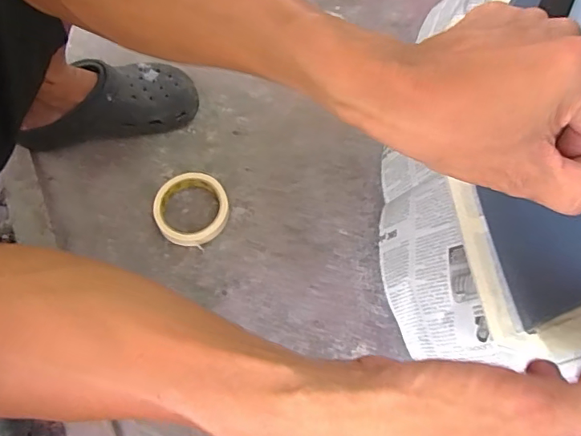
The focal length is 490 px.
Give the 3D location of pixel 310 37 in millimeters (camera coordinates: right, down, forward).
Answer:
(9, -89, 241)

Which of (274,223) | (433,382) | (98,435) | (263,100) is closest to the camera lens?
(433,382)

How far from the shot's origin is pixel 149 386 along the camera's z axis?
0.782 ft

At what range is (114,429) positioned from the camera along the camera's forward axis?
52.8 cm

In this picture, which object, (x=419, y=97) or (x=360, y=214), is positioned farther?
(x=360, y=214)

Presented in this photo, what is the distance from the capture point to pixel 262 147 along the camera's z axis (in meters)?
0.698

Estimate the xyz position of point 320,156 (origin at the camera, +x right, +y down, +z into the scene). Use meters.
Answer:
(0.041, -0.087, 0.693)

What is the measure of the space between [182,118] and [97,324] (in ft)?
1.609

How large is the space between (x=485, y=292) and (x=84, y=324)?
0.322 metres

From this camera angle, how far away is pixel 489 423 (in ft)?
0.657

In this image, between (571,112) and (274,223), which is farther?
(274,223)

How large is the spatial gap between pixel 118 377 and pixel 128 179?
46.6 centimetres

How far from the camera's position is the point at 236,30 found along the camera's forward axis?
0.249 meters

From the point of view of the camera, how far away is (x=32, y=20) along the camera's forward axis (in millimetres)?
446

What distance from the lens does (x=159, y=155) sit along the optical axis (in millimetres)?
682

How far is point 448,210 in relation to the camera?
1.646 ft

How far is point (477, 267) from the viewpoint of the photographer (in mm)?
437

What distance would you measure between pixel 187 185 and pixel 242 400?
0.454 metres

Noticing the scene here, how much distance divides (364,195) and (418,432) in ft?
1.580

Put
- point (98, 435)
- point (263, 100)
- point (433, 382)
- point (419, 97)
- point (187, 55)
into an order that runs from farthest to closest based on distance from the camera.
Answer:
point (263, 100)
point (98, 435)
point (187, 55)
point (419, 97)
point (433, 382)

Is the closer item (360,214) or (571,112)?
(571,112)

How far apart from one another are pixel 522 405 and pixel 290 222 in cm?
46.1

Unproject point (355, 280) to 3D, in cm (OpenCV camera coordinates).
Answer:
(7.8, 7.6, 61.5)
